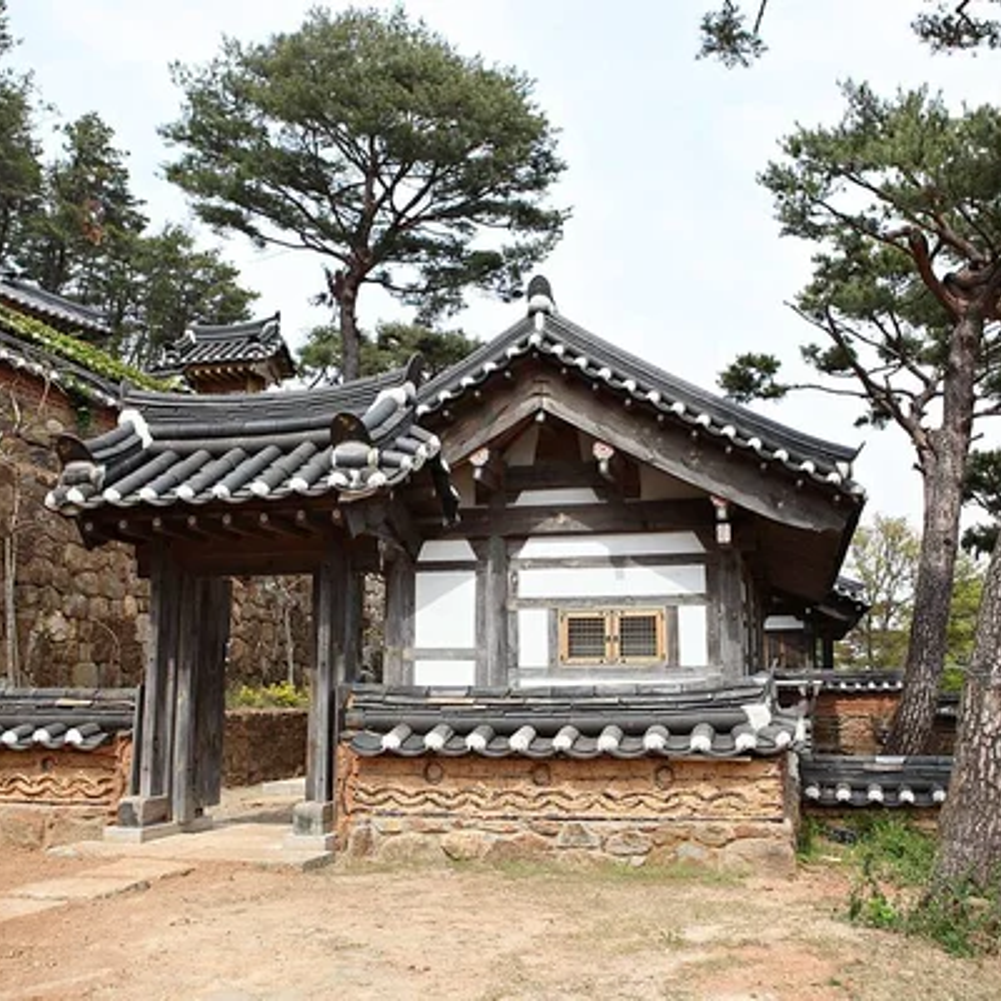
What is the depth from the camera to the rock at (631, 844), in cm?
702.7
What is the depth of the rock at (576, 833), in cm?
712.1
